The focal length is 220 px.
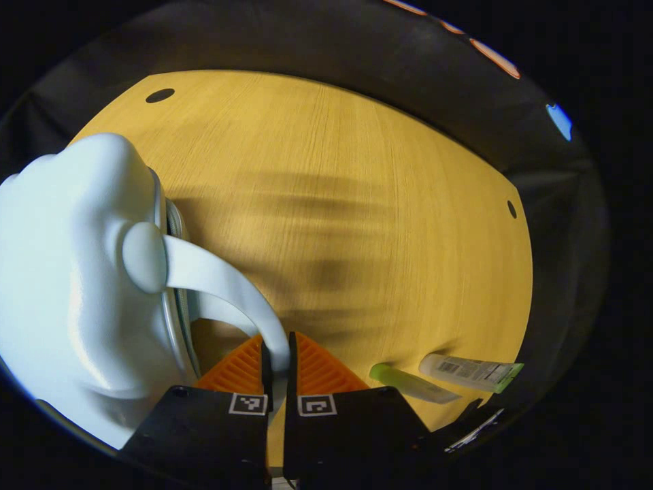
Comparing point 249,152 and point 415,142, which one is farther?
point 415,142

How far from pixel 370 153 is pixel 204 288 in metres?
0.308

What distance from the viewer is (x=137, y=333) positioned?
70mm

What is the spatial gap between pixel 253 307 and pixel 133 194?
100mm

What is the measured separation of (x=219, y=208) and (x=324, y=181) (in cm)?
13.2

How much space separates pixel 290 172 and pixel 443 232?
248 mm

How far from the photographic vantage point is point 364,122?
329 millimetres

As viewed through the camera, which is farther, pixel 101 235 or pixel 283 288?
pixel 283 288

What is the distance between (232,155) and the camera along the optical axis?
234 mm

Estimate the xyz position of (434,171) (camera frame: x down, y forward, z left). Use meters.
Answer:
(-0.150, 0.349, -0.208)

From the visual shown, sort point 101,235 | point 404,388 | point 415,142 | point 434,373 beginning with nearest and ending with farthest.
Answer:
point 101,235 → point 404,388 → point 434,373 → point 415,142

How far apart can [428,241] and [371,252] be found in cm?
10.2

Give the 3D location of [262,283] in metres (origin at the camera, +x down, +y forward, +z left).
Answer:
(0.044, 0.205, 0.062)

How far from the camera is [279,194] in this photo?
9.38 inches

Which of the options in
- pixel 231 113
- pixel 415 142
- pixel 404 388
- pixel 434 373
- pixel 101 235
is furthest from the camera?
pixel 415 142

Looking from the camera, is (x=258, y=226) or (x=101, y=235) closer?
(x=101, y=235)

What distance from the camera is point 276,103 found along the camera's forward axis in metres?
0.285

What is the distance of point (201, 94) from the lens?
25.0cm

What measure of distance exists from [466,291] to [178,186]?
448mm

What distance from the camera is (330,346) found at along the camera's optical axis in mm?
210

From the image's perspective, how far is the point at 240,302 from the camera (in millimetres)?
108

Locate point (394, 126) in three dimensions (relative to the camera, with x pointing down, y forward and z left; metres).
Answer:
(-0.260, 0.355, -0.147)

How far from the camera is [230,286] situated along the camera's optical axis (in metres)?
0.107
